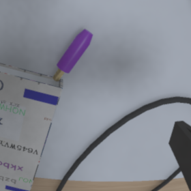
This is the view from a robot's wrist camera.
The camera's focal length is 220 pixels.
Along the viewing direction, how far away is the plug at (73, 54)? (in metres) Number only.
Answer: 0.147
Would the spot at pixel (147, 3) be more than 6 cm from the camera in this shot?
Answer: Yes.
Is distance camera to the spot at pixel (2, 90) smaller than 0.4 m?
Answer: Yes.
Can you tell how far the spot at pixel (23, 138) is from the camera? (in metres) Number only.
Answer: 0.172
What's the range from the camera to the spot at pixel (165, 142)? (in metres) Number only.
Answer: 0.216
